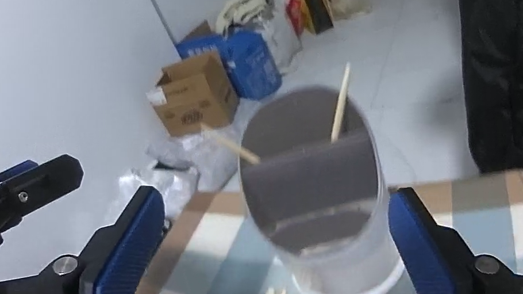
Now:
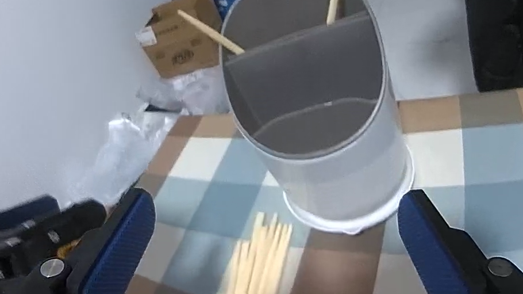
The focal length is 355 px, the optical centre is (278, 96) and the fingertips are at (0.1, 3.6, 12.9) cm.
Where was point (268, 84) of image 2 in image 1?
[280, 191]
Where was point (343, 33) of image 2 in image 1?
[345, 151]
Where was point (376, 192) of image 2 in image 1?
[372, 277]
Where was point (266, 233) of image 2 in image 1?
out of view
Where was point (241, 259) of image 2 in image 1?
out of view
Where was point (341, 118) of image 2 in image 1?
[342, 225]
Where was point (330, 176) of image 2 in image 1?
[333, 270]
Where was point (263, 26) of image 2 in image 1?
[275, 132]
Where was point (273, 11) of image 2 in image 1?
[285, 120]
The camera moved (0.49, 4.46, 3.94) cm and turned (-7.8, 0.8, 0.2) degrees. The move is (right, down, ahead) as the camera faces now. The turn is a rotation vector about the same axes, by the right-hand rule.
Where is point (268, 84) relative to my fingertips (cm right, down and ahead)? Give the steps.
Match in image 1: (280, 191)
Lens distortion: small
Without the rotation = (280, 191) rotated by (7.8, -0.8, -0.2) degrees = (275, 141)
Shift in y = 141 − 84 = 57 px
Pixels from centre = 141 − 96 = 45 px
Depth = (focal length × move down − pixels from centre × move ahead) / shift = (355 × 4.46 − 45 × 3.94) / 57 = (1583.3 − 177.3) / 57 = 1406 / 57 = 24.7 cm
Right of the camera = (x − centre x) × depth / focal length = (268 − 278) × 24.7 / 355 = -0.7 cm
Down from the camera = (y − centre y) × depth / focal length = (84 − 96) × 24.7 / 355 = -0.8 cm
From the fingertips = (right, down, depth) − fingertips = (-0.7, -0.8, 24.7) − (0.1, 3.6, 12.9) = (-0.8, -4.4, 11.8) cm
Between the fingers? no
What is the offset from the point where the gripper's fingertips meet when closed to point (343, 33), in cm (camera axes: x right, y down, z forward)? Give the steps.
Match in image 1: (345, 151)
Lens distortion: small
Without the rotation = (345, 151) rotated by (7.8, -0.8, -0.2) degrees = (339, 102)
Shift in y = 102 − 33 = 69 px
Pixels from centre = 102 − 96 = 6 px
Depth = (focal length × move down − pixels from centre × move ahead) / shift = (355 × 4.46 − 6 × 3.94) / 69 = (1583.3 − 23.64) / 69 = 1559.66 / 69 = 22.6 cm
Right of the camera = (x − centre x) × depth / focal length = (343 − 278) × 22.6 / 355 = 4.1 cm
Down from the camera = (y − centre y) × depth / focal length = (33 − 96) × 22.6 / 355 = -4.0 cm
From the fingertips = (right, down, depth) − fingertips = (4.1, -4.0, 22.6) − (0.1, 3.6, 12.9) = (4.0, -7.6, 9.7) cm
Between the fingers? no
